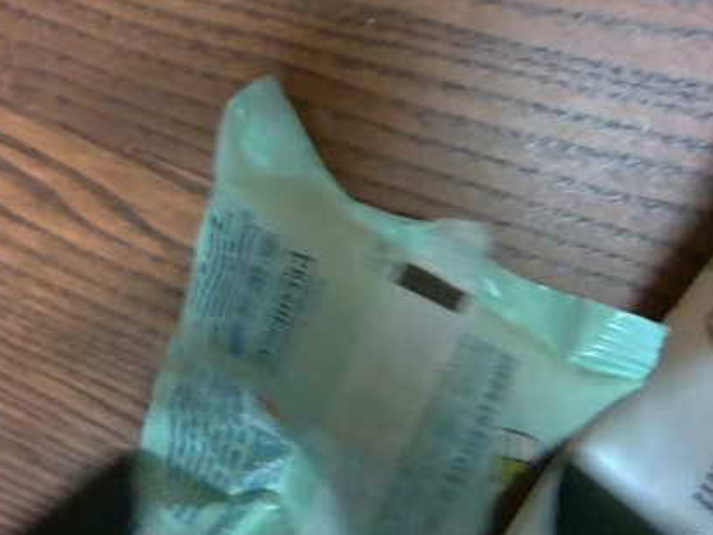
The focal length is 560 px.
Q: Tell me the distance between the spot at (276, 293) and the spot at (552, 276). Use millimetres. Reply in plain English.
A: distance from the spot at (276, 293) to the spot at (552, 276) is roughly 60 mm
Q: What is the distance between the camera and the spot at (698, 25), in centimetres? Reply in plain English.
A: The spot at (698, 25) lies at roughly 10.7 cm from the camera.
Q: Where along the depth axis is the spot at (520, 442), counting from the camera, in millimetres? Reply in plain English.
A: The spot at (520, 442) is at a depth of 90 mm.
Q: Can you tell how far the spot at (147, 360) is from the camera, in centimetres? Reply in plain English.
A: From the viewpoint of this photo, the spot at (147, 360) is 12.8 cm away.
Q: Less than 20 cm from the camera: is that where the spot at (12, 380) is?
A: Yes.
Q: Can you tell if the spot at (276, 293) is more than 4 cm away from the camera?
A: Yes.
